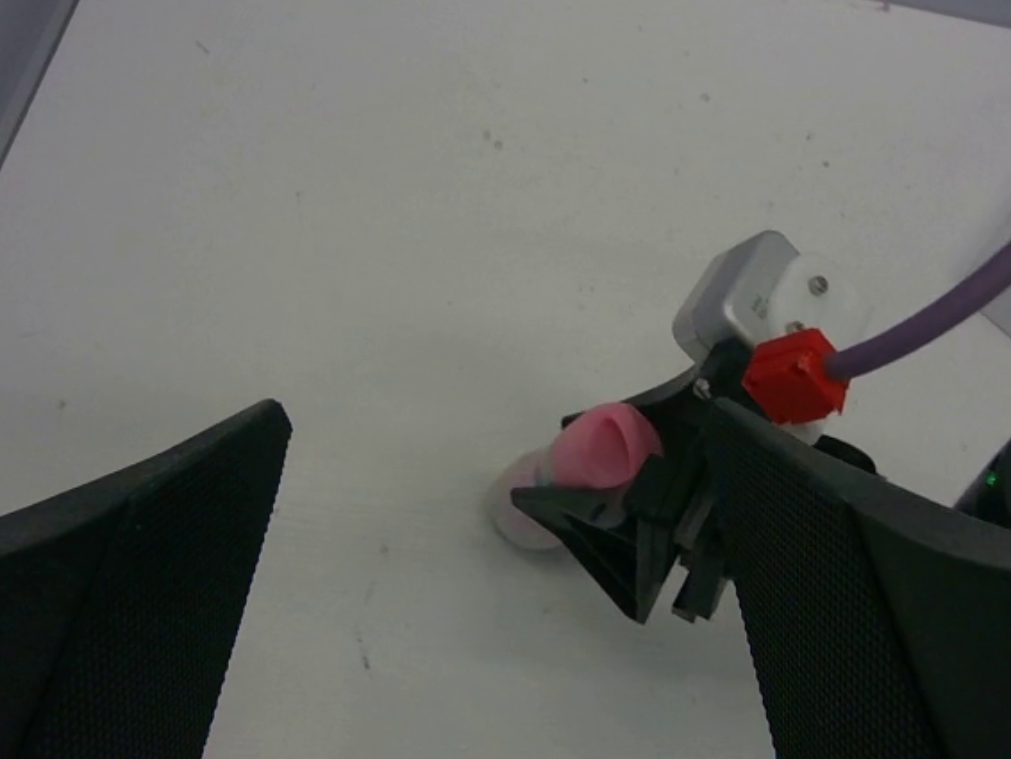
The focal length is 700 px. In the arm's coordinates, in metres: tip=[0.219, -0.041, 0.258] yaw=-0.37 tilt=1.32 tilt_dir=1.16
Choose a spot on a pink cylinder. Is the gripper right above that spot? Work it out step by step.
Pink cylinder: pixel (608, 445)
Spot straight below the gripper: (430, 596)
Error right in the image ≈ 0.063 m
Error up in the image ≈ 0.045 m
Image right, in the arm's axes = (cos(yaw), sin(yaw)) = (cos(-0.37), sin(-0.37)) = (0.932, -0.362)
Image up, in the arm's axes = (-sin(yaw), cos(yaw)) = (0.362, 0.932)
Move = error right × image right + error up × image up = 0.063 × (0.932, -0.362) + 0.045 × (0.362, 0.932) = (0.075, 0.019) m
Target = tip + move = (0.219, -0.041) + (0.075, 0.019) = (0.294, -0.022) m
Length of the move = √(0.075² + 0.019²) = 0.077 m
Lined up (within 0.02 m)? 0.077 ≥ 0.02, so no
